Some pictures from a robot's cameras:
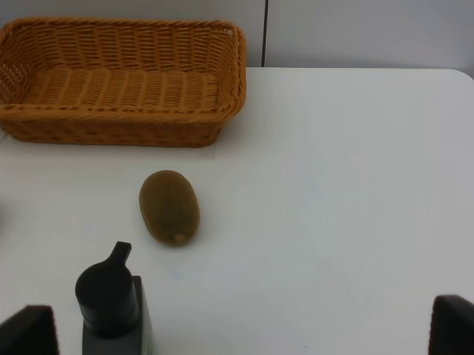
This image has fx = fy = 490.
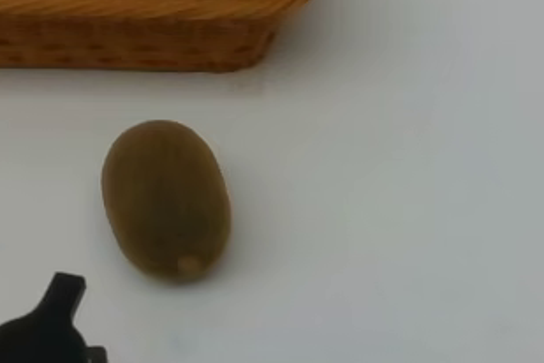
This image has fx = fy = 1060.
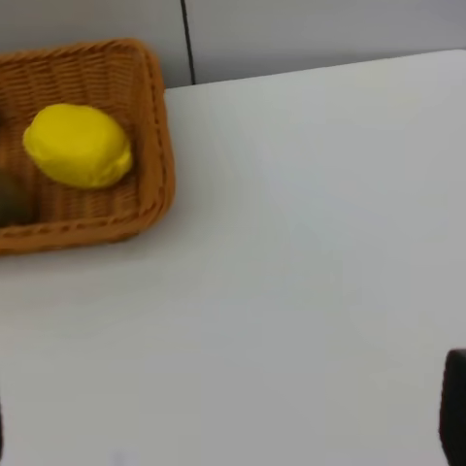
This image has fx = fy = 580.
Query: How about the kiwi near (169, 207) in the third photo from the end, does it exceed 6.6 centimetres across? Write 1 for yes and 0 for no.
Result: 0
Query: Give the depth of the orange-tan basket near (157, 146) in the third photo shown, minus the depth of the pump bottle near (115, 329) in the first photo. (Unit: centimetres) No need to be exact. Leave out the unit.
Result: 17
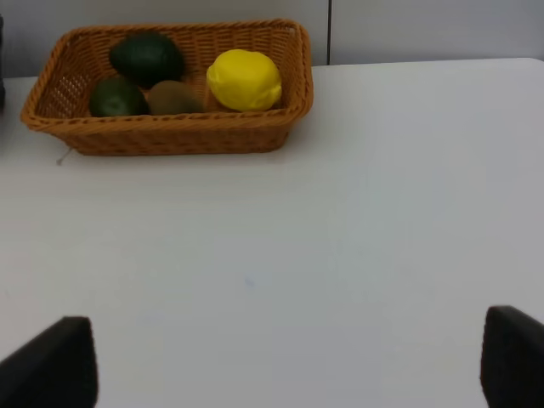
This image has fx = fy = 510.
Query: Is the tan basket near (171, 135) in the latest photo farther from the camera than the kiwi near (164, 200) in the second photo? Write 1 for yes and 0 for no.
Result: 1
